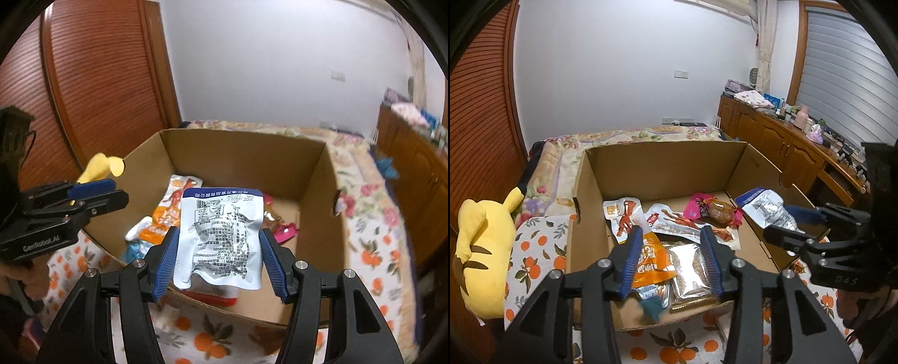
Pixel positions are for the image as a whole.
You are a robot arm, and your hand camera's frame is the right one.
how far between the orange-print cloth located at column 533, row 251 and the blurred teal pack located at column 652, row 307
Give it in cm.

22.1 centimeters.

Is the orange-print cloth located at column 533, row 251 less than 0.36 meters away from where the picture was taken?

Yes.

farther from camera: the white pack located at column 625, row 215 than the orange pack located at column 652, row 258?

Yes.

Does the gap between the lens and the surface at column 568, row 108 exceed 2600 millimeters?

No.

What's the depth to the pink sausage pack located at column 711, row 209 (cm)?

30.3 centimeters.

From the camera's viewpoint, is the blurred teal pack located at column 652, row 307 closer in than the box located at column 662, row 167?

Yes.

